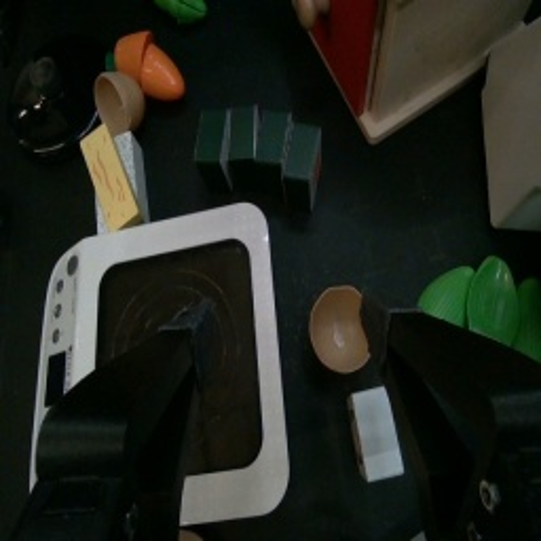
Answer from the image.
How far is the white kitchen scale at <229, 356> from me, looking through this camera? In cm, please.
Answer:
It's roughly 24.3 centimetres from the lens.
How far is the point at <322, 400> from me, looking through this camera? In cm, please.
Answer:
It's roughly 23.8 centimetres from the lens.
How far is the point at <115, 457> from me, looking through this camera? In cm, please.
Answer:
It's roughly 7.0 centimetres from the lens.
How far is the point at <250, 392> from me, looking through this camera? In cm, please.
Answer:
It's roughly 23.3 centimetres from the lens.
